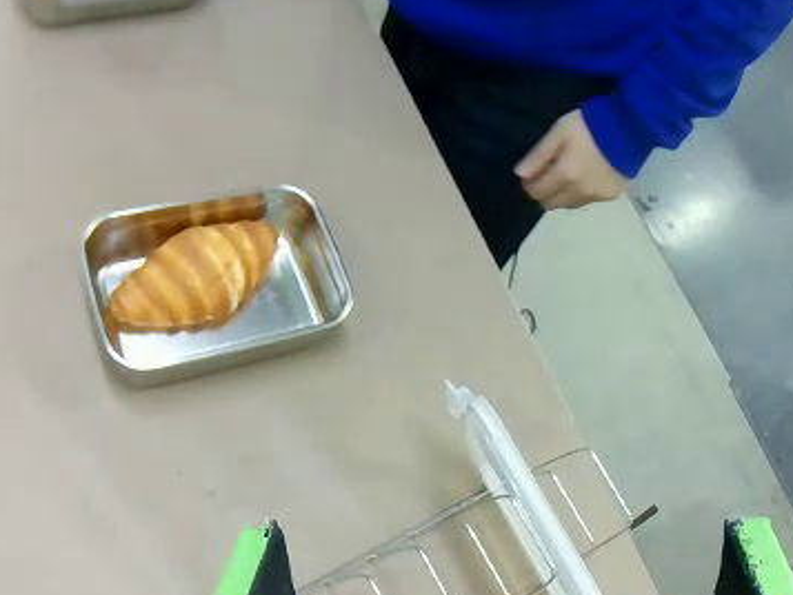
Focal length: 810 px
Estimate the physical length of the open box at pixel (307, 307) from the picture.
19.5 centimeters
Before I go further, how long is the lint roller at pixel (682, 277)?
Not in view
